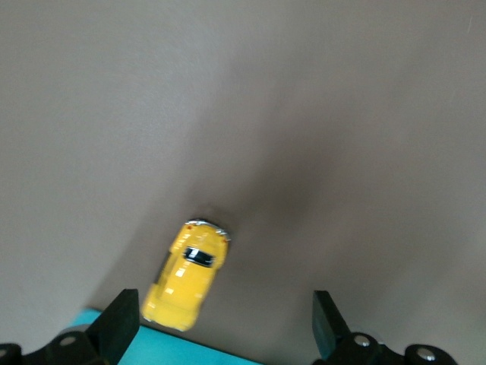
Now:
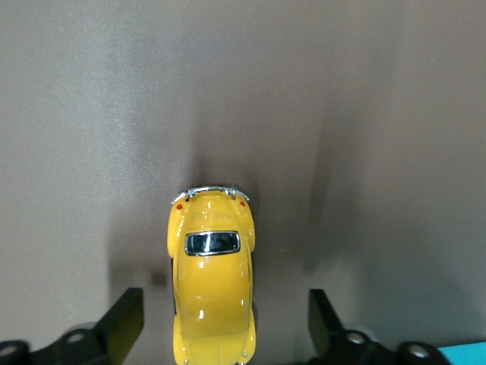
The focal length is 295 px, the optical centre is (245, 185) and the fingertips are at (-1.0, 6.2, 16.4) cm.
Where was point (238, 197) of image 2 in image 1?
[223, 236]
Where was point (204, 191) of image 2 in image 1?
[206, 224]
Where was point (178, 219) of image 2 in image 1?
[185, 234]
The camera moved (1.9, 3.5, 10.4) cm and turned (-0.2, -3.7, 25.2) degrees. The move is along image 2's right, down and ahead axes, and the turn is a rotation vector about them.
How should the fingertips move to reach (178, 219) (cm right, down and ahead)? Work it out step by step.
Match in image 1: (185, 234)
Lens distortion: small
With the camera's turn undone = (185, 234) rotated by (0.2, 3.7, -25.2) degrees = (230, 249)
Parallax in x = 230 - 178 = 52 px
Pixels from centre = 230 - 245 = -15 px
Depth = (focal length * move right - pixels from centre * move ahead) / parallax = (295 * 1.9 - (-15) * 10.4) / 52 = (560.5 - (-156)) / 52 = 716.5 / 52 = 13.8 cm
Right of the camera = (x - centre x) * depth / focal length = (178 - 245) * 13.8 / 295 = -3.1 cm
Down from the camera = (y - centre y) * depth / focal length = (219 - 185) * 13.8 / 295 = 1.6 cm
Offset = (right, down, depth) - fingertips = (-3.1, 1.6, 13.8) - (-1.0, 6.2, 16.4) = (-2.1, -4.6, -2.6) cm
Would the fingertips close on that exact spot? no
